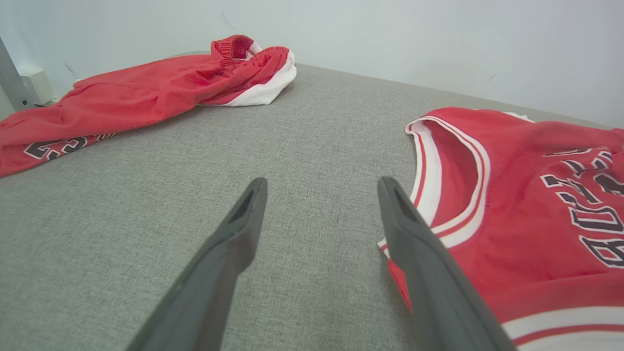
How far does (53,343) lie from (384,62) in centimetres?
64.0

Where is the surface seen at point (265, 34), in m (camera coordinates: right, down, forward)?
(-0.101, -0.310, 0.606)

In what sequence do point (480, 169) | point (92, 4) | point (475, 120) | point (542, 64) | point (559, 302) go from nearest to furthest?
point (559, 302)
point (480, 169)
point (475, 120)
point (542, 64)
point (92, 4)

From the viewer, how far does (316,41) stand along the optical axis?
59.6 cm

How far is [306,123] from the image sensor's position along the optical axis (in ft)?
0.945

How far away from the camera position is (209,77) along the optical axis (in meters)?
0.319

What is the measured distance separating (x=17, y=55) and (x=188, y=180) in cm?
93.6

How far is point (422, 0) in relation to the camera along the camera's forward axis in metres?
0.520

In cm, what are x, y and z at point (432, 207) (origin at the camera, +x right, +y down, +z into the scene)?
(9.5, 2.5, 21.0)

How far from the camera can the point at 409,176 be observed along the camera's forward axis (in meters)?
0.239

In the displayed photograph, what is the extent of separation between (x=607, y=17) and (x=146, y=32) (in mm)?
964

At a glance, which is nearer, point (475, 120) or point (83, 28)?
point (475, 120)

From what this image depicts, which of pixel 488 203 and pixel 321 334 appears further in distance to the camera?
pixel 488 203

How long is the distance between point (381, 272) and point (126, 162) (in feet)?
0.716

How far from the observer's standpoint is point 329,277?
0.173m

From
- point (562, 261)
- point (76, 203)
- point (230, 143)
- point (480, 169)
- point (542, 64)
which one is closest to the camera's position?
point (562, 261)

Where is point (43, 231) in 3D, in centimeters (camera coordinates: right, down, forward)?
(-18.2, 3.8, 18.2)

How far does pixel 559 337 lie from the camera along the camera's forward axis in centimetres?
13.8

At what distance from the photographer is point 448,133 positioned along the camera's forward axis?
0.873 ft

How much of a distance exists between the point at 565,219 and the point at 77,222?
34.4cm

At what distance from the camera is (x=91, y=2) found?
2.047 feet

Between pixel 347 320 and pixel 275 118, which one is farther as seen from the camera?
pixel 275 118

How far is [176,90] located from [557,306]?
326 mm
